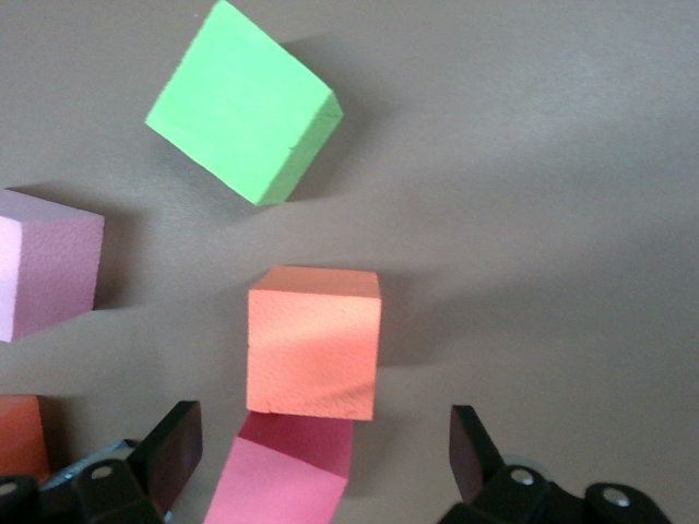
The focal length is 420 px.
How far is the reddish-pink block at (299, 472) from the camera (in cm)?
20.8
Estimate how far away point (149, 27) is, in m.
0.230
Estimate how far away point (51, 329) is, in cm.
26.2
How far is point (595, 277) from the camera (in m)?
0.243
